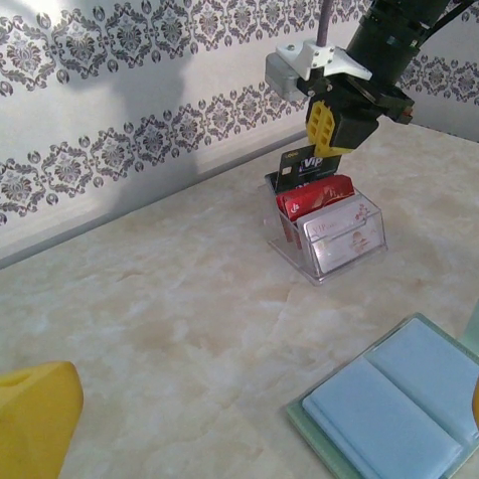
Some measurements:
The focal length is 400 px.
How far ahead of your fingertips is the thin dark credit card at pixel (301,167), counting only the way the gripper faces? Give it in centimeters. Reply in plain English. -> 35.5 centimeters along the approach axis.
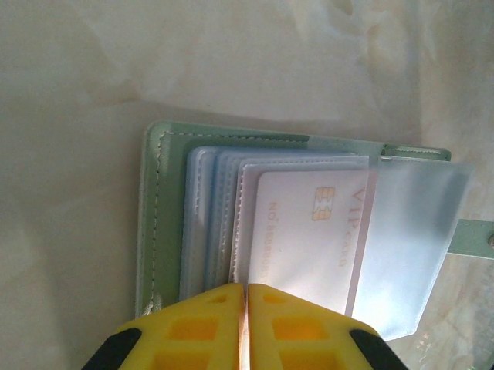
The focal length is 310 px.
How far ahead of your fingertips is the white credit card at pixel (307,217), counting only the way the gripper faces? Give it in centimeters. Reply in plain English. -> 1.3 centimeters along the approach axis.
